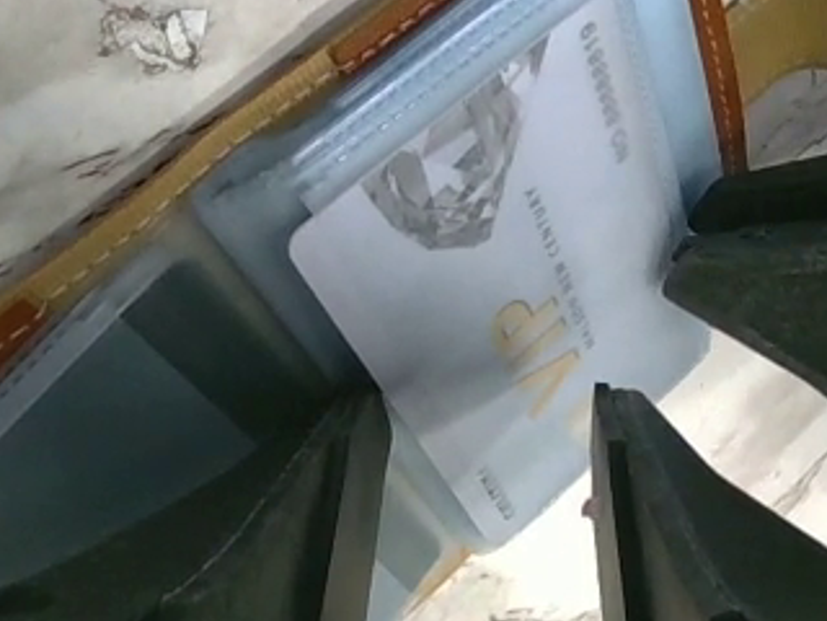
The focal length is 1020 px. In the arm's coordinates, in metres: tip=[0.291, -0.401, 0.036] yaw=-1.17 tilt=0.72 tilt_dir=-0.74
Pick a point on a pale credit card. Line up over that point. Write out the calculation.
Pale credit card: pixel (497, 257)
Where the gripper would land: (462, 390)
Gap right in the image ≈ 0.007 m
Gap up in the image ≈ 0.021 m
Image right, in the arm's axes = (cos(yaw), sin(yaw)) = (cos(-1.17), sin(-1.17)) = (0.390, -0.921)
Image up, in the arm's axes = (-sin(yaw), cos(yaw)) = (0.921, 0.390)
Move = gap right · image right + gap up · image up = 0.007 · (0.390, -0.921) + 0.021 · (0.921, 0.390) = (0.022, 0.002) m
Target = tip + move = (0.291, -0.401) + (0.022, 0.002) = (0.313, -0.399) m
Distance to move = √(0.022² + 0.002²) = 0.022 m
Lined up already (within 0.02 m)? 0.022 ≥ 0.02, so no
